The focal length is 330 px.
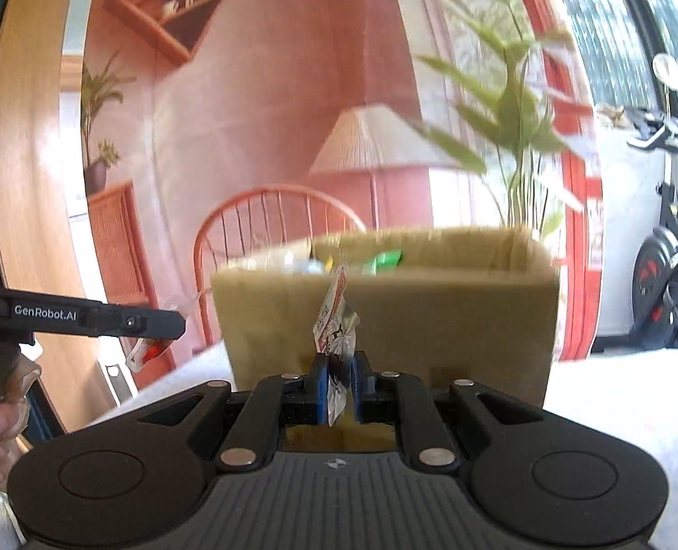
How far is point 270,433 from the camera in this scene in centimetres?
6.4

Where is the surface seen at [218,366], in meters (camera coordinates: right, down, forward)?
(-0.218, 0.166, 0.570)

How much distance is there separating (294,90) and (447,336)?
21.62 inches

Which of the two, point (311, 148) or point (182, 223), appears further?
point (182, 223)

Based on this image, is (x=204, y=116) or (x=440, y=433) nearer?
(x=440, y=433)

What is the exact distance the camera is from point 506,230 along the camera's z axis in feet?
1.142

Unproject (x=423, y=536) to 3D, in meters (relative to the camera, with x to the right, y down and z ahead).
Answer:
(0.012, 0.037, 0.037)

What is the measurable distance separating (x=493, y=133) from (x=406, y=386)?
0.594 meters

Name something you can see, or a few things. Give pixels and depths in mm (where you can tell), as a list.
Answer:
- red chair (272, 234): 646 mm
- tall plant (512, 125): 522 mm
- exercise bike (666, 288)
- flat printed snack pouch (335, 313)
- floor lamp (376, 143): 573 mm

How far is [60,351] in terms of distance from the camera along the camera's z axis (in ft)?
2.711

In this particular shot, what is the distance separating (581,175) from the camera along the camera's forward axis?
0.519 meters

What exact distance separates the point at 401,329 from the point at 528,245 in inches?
6.34

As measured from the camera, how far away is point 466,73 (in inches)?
20.18

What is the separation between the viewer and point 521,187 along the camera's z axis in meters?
0.545

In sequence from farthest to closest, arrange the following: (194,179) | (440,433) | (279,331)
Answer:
1. (194,179)
2. (279,331)
3. (440,433)

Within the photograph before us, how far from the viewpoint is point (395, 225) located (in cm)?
60.9

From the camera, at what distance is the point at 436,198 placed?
0.585 metres

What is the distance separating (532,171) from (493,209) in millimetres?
110
